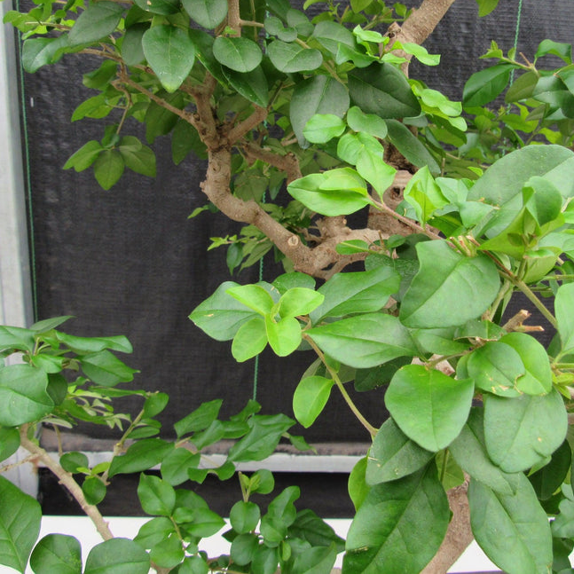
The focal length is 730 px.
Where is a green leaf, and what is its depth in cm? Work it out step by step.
Position in the image: (365, 340)
Edges: (307, 334), (412, 341)
Size in pixels = √((412 − 307)² + (341 − 334)²) = 105 px
Physical size ≈ 4.8 cm
Distance = focal length × physical size / size in pixels = 730 × 4.8 / 105 = 33.4 cm
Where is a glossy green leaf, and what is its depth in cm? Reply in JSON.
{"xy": [525, 169], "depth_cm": 35.1}
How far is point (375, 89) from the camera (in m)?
0.438
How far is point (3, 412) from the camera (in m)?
0.401
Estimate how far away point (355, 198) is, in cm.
35.4
